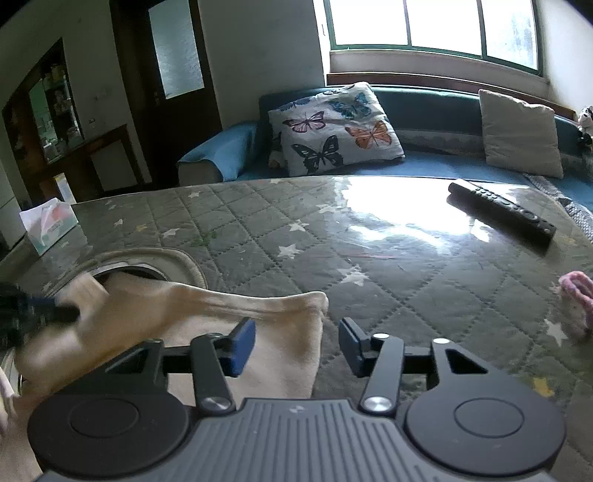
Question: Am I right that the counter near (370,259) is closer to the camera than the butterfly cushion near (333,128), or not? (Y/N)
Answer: Y.

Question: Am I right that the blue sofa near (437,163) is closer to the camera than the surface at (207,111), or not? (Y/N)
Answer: Y.

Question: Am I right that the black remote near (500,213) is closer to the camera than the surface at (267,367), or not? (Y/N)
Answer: N.

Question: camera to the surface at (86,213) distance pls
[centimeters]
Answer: 50 cm.

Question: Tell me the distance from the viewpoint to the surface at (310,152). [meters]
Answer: 1.26 m.

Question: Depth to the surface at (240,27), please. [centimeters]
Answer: 133 cm.

